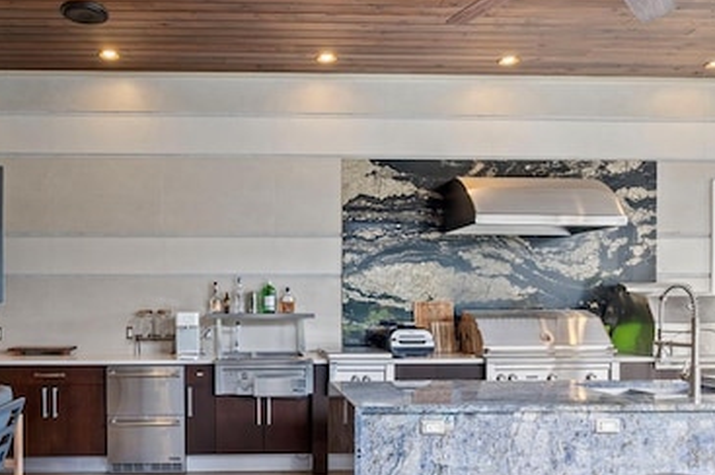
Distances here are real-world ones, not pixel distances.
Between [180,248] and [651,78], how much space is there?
432 centimetres

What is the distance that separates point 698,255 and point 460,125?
2405 mm

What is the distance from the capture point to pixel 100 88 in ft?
16.4

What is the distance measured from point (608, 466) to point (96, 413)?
3.45 m

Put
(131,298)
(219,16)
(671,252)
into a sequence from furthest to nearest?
(671,252) → (131,298) → (219,16)

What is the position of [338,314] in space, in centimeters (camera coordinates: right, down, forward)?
(-19, 68, 530)

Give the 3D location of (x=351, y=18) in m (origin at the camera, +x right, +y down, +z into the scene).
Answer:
(-0.07, -1.43, 4.28)

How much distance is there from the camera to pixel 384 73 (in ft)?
17.8

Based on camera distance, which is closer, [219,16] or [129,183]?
[219,16]

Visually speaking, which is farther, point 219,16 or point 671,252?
point 671,252

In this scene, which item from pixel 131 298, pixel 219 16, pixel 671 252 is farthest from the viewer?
pixel 671 252

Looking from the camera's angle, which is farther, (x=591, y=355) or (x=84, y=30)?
(x=591, y=355)

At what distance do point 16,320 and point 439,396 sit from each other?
3.74 m

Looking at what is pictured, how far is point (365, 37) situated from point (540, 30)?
3.97 feet

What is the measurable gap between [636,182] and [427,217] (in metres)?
1.85

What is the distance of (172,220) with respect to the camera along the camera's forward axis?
16.7 feet

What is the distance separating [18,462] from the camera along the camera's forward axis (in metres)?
3.62

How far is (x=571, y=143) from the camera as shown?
228 inches

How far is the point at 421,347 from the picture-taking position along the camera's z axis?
4.89 metres

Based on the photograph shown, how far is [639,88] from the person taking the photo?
593cm

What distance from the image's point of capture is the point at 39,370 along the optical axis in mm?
4250

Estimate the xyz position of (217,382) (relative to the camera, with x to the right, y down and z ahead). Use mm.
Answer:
(-1087, 1123, 4510)

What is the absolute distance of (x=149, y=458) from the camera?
4.35m
